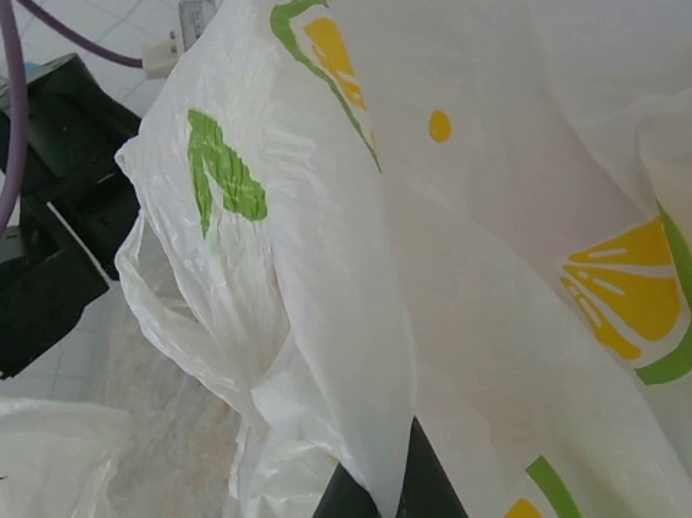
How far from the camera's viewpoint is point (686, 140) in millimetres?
221

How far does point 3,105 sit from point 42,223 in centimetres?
6.3

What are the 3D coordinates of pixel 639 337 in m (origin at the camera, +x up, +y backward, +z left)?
(-0.032, -0.225, -0.120)

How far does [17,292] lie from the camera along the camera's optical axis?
0.307 metres

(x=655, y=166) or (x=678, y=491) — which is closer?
(x=678, y=491)

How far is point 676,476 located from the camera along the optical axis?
17.9cm

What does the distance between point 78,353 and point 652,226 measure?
2.714 ft

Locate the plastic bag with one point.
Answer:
(486, 252)

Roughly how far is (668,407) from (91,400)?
29.02 inches

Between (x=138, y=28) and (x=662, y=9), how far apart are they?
0.639 meters

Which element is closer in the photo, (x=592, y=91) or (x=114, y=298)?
(x=592, y=91)

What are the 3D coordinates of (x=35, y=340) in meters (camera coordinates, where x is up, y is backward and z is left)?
(-0.045, -0.320, 0.171)

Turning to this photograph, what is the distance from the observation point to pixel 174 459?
55.1cm

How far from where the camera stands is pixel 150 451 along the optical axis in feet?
1.960

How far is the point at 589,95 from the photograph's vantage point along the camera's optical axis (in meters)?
0.239

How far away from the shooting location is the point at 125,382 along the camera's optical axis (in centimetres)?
69.5

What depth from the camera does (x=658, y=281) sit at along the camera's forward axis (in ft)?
0.749

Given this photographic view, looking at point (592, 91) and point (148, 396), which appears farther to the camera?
point (148, 396)
